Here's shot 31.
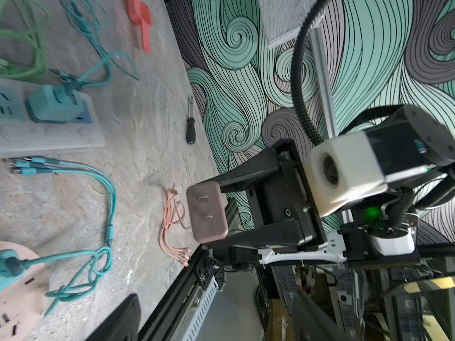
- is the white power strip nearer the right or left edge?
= left
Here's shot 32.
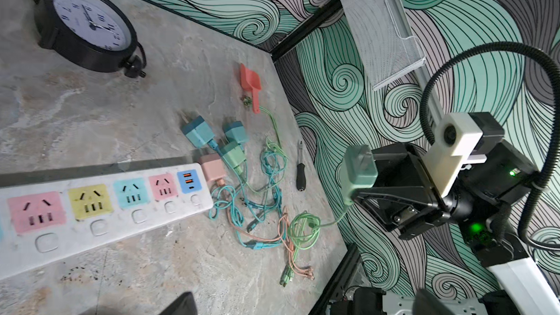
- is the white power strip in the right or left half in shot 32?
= left
